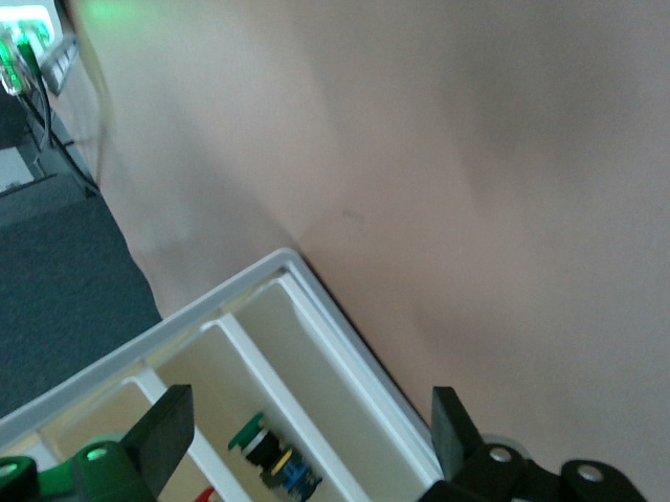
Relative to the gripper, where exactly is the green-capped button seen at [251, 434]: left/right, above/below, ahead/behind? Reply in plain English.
The arm brings its fingertips to the green-capped button seen at [251, 434] by translating the gripper 6.3 cm left, 10.3 cm down and 16.6 cm forward.
